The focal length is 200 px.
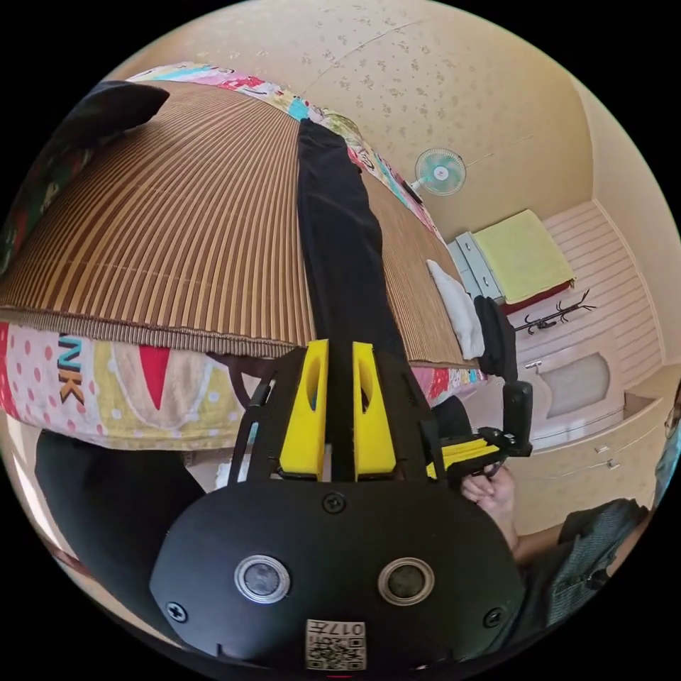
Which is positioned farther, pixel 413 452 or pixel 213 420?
pixel 213 420

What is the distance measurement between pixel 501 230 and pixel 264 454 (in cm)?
269.2

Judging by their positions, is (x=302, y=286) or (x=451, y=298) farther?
(x=451, y=298)

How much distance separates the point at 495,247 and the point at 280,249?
2437mm

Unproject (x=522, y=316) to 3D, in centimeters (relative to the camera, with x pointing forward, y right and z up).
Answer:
(166.3, 194.8, 35.3)

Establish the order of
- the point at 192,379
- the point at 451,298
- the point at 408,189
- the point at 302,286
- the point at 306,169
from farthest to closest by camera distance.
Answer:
the point at 408,189, the point at 451,298, the point at 306,169, the point at 302,286, the point at 192,379

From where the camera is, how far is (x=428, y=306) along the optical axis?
49.4 cm

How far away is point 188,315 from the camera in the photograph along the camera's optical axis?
0.388 ft

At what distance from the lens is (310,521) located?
41 millimetres

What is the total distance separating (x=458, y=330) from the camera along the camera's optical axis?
2.002 feet

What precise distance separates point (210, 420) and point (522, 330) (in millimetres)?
2575

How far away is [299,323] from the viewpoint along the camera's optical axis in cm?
18.9

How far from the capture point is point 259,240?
18.3 cm

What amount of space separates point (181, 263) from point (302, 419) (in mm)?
155

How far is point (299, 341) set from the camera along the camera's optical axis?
0.596ft

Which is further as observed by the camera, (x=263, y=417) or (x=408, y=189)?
(x=408, y=189)

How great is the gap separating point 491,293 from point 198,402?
223.2cm

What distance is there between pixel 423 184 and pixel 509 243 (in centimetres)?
126.6

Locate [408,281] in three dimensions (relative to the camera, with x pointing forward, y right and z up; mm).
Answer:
(452, 154, 159)

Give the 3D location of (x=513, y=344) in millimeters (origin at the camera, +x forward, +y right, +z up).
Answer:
(760, 808, 19)

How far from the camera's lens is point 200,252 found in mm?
134

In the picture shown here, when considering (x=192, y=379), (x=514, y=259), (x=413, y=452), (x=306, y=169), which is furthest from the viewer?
(x=514, y=259)

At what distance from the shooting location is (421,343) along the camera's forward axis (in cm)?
37.6
